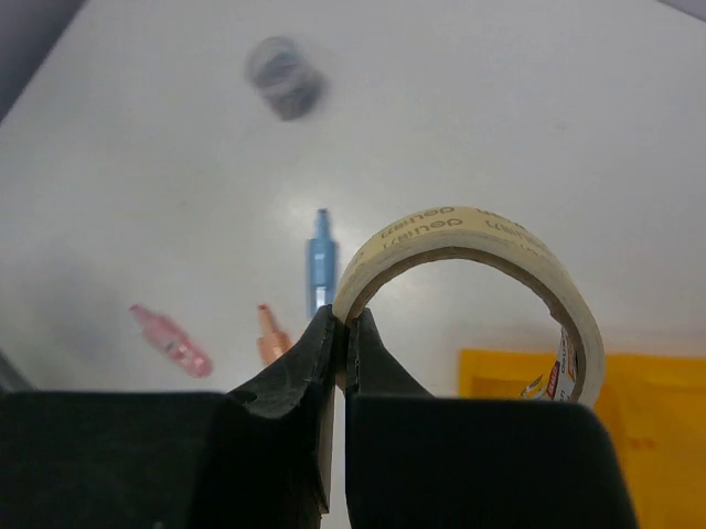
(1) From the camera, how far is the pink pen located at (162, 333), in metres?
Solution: I'd estimate 0.453m.
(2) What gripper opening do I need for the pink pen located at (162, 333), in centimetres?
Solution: I'd put it at 3.2cm.
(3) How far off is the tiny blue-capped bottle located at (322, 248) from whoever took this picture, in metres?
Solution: The tiny blue-capped bottle located at (322, 248) sits about 0.421m away.
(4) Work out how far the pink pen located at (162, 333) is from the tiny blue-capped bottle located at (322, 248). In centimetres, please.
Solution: I'd say 19.6cm.
